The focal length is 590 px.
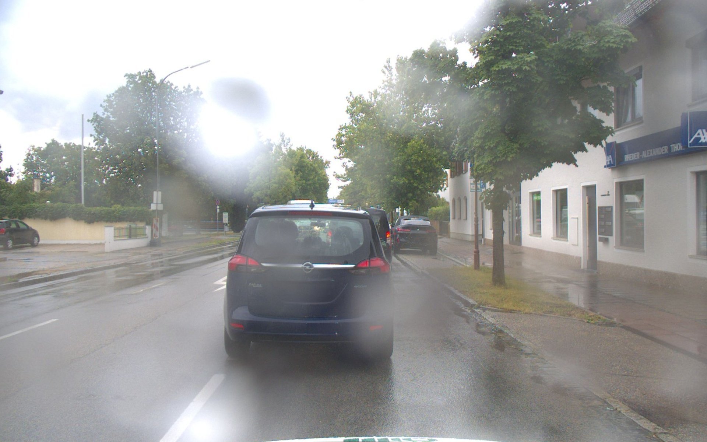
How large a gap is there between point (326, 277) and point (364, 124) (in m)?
33.3

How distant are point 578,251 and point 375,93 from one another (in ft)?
73.8

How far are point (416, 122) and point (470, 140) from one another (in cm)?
2598

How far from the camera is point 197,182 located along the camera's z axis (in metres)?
40.0

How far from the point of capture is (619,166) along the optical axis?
15119mm

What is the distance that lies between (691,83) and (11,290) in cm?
1546

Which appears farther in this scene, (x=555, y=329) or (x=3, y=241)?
(x=3, y=241)

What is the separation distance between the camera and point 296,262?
572 centimetres

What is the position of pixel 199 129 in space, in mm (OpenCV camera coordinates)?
(-11558, -6033, 43007)

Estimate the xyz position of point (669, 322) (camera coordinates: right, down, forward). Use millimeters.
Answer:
(4488, 1453, 8610)

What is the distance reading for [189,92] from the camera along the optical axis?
41.2 m

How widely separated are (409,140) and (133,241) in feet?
57.9

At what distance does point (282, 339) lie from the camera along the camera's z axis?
5565 mm

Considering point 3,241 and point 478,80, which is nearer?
point 478,80

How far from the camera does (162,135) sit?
128 ft

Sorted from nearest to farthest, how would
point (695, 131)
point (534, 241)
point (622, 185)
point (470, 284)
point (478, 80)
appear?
point (695, 131) → point (478, 80) → point (470, 284) → point (622, 185) → point (534, 241)

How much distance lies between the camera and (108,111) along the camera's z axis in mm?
40393

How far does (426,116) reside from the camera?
136 feet

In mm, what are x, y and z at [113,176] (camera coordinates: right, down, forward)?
(-17250, -2737, 41725)

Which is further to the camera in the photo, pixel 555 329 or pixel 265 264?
pixel 555 329

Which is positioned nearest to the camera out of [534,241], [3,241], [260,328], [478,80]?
[260,328]

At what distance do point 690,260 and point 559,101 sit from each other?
4.02 metres

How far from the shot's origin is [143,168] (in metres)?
42.3
